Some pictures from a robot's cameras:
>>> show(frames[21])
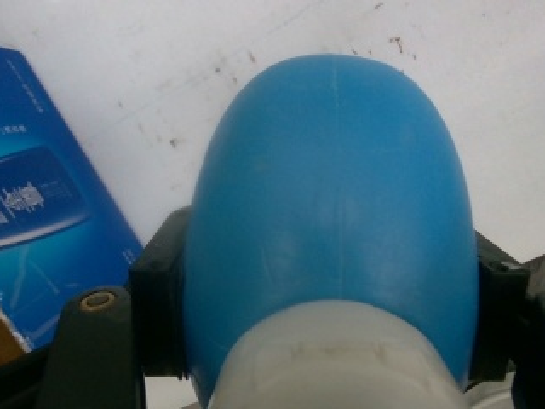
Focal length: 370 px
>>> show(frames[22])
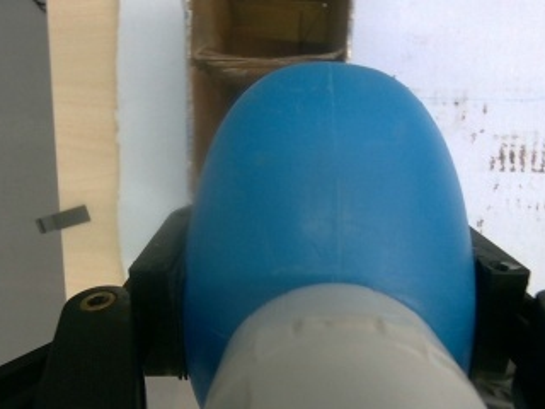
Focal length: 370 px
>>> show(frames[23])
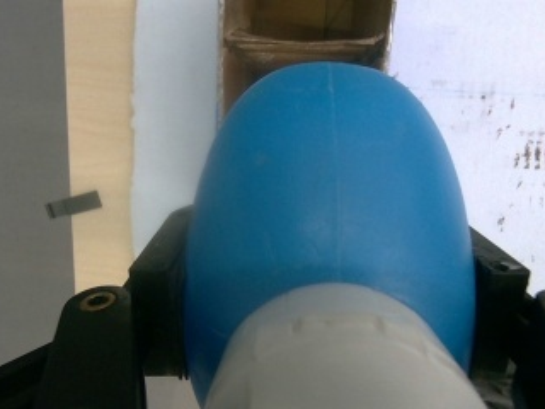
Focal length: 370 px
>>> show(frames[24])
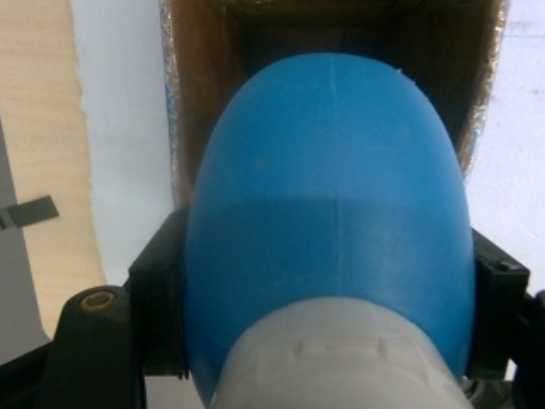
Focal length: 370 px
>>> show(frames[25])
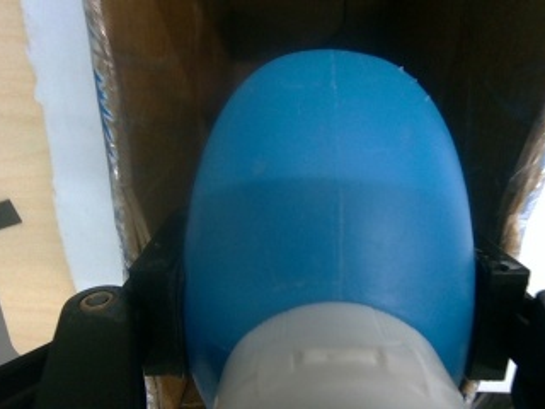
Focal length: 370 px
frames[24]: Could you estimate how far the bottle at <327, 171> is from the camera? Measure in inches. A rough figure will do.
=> 3
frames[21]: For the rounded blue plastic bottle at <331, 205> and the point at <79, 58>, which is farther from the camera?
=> point at <79, 58>
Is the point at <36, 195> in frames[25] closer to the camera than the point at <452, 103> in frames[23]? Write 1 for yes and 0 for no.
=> 1
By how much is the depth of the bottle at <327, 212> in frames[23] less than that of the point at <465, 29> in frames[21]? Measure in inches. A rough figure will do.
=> 9
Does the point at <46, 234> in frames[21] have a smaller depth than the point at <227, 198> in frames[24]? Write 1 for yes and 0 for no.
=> 0
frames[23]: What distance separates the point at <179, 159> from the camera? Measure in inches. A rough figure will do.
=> 16
